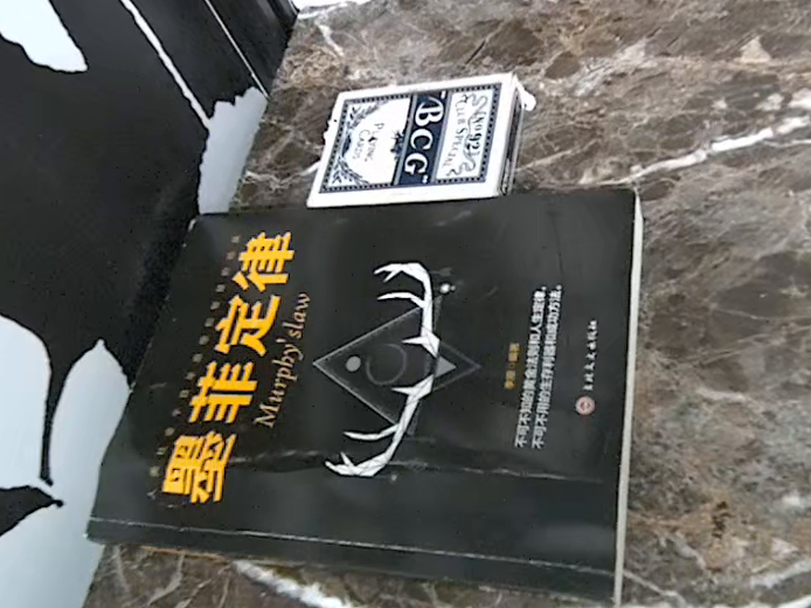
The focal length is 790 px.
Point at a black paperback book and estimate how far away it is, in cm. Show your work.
Position in the image: (382, 391)
Edge pixels: (352, 567), (394, 204)
Span in the image = sqrt((394 - 352)**2 + (567 - 204)**2) = 365 px
Physical span ~ 14.3 cm
Distance from the camera = focal length * physical span / span in the image = 790 * 14.3 / 365 = 31.0 cm
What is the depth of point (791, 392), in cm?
26.8
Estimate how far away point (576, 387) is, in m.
0.276
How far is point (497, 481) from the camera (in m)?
0.266
